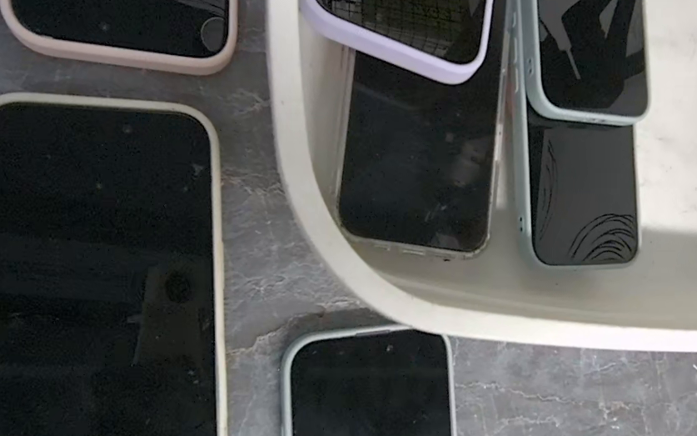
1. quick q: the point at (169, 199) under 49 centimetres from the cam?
Yes
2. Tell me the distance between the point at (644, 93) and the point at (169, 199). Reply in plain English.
A string stretched from the point at (644, 93) to the point at (169, 199) would measure 22.7 centimetres.
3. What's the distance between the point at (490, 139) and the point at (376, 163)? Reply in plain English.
Between the point at (490, 139) and the point at (376, 163), the distance is 5.6 centimetres.
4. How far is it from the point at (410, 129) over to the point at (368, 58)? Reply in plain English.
The real-world distance between the point at (410, 129) and the point at (368, 58) is approximately 3.2 centimetres.
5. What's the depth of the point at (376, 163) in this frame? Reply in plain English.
From the look of it, the point at (376, 163) is 23.4 centimetres from the camera.
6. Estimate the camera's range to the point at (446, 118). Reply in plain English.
The point at (446, 118) lies at roughly 24.4 centimetres from the camera.
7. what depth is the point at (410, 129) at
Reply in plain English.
The camera is separated from the point at (410, 129) by 23.9 centimetres.
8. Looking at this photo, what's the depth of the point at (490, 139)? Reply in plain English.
From the look of it, the point at (490, 139) is 24.8 centimetres from the camera.
